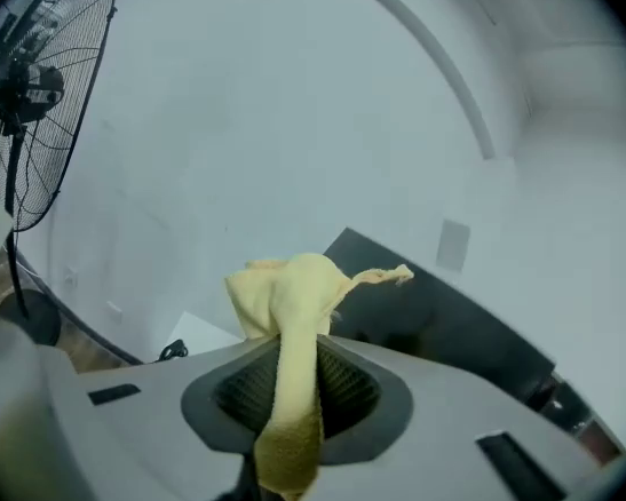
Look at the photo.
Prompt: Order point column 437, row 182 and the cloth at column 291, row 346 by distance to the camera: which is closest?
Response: cloth at column 291, row 346

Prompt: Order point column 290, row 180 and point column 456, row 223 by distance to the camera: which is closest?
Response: point column 290, row 180

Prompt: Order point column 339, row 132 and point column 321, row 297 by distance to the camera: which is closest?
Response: point column 321, row 297

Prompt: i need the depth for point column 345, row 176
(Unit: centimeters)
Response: 54.2

